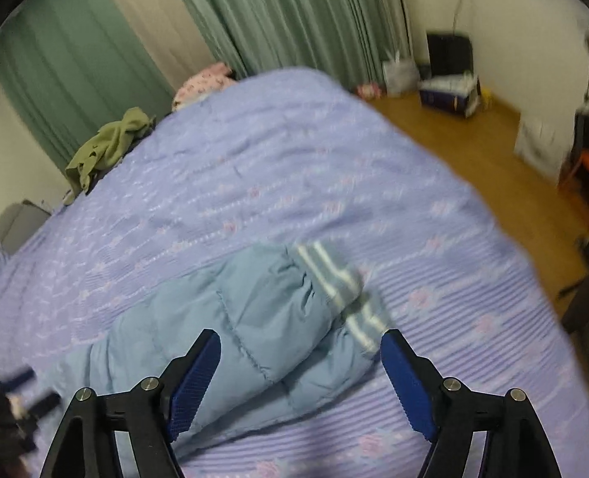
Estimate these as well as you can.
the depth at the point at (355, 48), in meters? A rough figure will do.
1.51 m
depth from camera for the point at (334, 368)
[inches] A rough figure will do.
7 in
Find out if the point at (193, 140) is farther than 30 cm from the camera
yes
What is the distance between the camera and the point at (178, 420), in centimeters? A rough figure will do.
6 cm
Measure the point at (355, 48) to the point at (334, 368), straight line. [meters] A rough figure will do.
2.10 m
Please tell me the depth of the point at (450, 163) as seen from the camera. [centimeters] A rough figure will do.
104 cm
